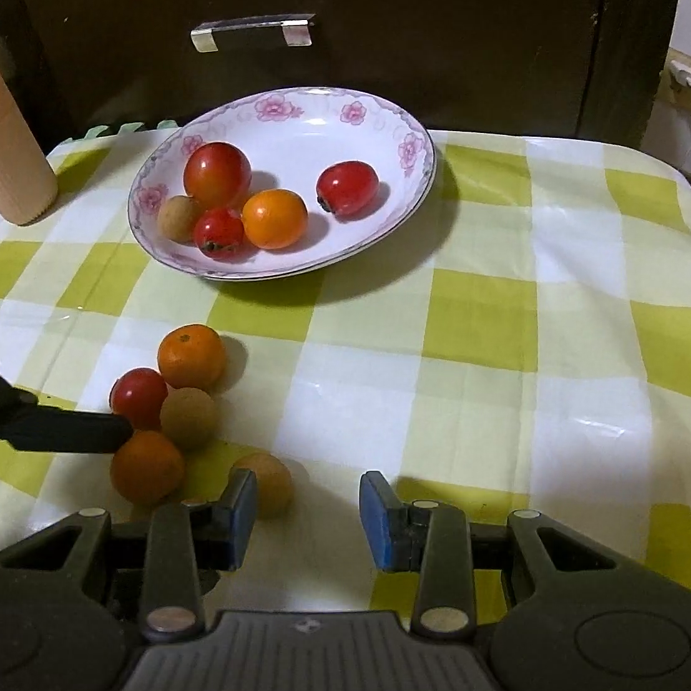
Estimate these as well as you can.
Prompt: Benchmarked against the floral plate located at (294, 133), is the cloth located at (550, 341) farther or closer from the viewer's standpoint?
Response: closer

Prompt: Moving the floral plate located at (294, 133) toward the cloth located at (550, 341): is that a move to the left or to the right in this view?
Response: right

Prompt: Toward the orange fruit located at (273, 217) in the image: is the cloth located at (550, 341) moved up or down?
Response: up

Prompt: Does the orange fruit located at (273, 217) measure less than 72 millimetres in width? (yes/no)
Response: Yes

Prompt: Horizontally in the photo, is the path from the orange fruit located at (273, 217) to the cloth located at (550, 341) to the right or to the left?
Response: right

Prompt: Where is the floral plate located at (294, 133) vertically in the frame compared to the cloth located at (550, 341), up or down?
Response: up

